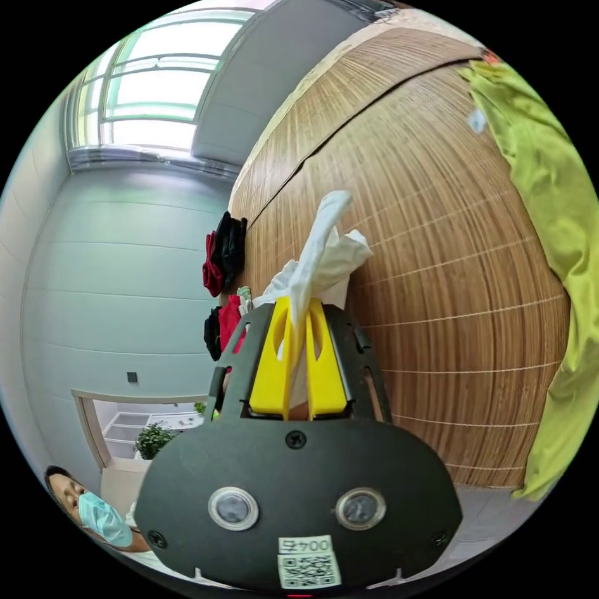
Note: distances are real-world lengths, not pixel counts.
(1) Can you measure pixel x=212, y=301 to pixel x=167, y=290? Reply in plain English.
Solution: The vector from pixel x=212, y=301 to pixel x=167, y=290 has a length of 0.59 metres.
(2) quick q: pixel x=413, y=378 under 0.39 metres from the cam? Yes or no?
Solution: Yes
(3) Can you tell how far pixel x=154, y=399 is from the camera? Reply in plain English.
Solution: Pixel x=154, y=399 appears at a camera distance of 1.50 metres.
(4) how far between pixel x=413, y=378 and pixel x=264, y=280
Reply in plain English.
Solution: The 3D distance between pixel x=413, y=378 and pixel x=264, y=280 comes to 0.61 metres.
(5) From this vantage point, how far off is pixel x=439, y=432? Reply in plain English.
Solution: By my estimate, pixel x=439, y=432 is 0.17 metres from the camera.
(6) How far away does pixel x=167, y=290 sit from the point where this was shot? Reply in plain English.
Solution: By my estimate, pixel x=167, y=290 is 1.81 metres from the camera.
